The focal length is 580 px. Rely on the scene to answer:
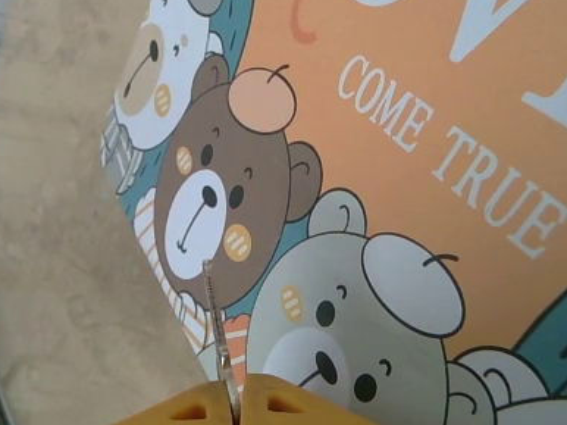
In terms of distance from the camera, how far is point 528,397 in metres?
0.073

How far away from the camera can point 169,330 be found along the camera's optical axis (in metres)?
0.272

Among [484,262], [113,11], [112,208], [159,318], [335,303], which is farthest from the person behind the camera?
[113,11]

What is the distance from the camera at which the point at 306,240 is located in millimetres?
105

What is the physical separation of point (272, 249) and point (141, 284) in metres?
0.200

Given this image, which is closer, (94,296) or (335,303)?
(335,303)

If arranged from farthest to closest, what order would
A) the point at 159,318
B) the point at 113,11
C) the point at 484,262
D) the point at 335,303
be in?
the point at 113,11, the point at 159,318, the point at 335,303, the point at 484,262

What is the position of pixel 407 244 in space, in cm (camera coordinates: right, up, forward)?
(1.8, -0.5, 8.7)

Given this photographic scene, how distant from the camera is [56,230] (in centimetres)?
39.9

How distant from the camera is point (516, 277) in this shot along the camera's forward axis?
0.244 feet

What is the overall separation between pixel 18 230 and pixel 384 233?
0.448 metres

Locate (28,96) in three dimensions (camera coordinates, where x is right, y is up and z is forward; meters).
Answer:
(-0.221, 0.100, 0.481)

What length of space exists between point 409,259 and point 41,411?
37.9 cm

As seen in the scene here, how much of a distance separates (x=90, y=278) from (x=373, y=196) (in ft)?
0.954

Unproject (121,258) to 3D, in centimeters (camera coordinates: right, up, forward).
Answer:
(-9.1, -2.5, 31.8)

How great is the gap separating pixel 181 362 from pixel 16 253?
26.8cm

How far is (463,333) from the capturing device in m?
0.079

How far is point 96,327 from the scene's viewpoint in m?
0.335

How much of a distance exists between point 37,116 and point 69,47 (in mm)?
75

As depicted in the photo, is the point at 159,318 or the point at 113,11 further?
the point at 113,11

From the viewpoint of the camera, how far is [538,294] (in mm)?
72

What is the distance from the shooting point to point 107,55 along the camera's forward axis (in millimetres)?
358
